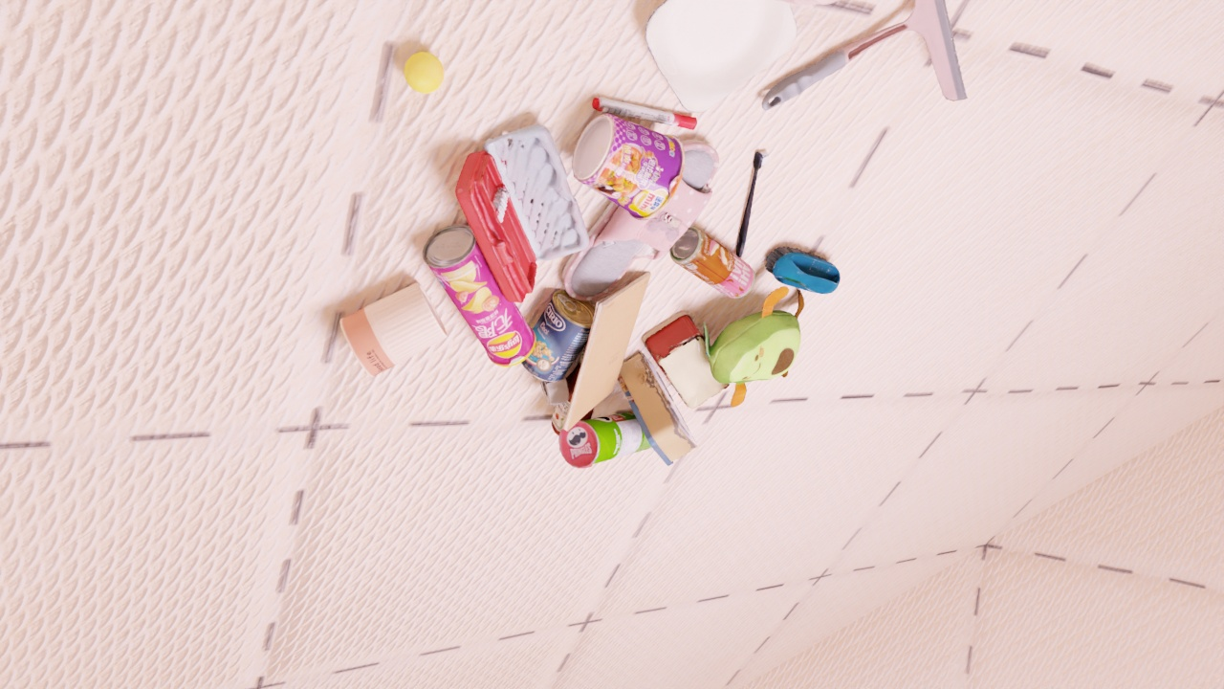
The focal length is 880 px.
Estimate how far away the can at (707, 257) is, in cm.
125.6
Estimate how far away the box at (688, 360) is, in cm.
139.1
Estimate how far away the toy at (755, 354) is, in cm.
136.9
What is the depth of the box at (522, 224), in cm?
104.4
